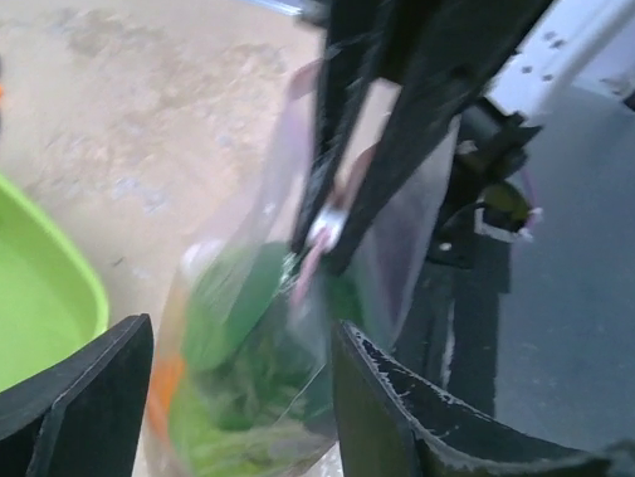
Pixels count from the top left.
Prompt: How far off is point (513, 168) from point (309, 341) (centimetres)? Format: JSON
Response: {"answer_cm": 40.0}

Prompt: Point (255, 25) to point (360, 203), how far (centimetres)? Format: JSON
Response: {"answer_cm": 61.4}

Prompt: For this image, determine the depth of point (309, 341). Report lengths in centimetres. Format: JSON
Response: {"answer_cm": 19.7}

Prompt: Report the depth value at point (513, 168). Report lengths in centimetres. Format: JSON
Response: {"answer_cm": 53.4}

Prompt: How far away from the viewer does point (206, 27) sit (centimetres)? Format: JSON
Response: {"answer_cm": 69.8}

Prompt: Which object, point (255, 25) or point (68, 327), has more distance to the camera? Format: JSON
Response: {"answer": "point (255, 25)"}

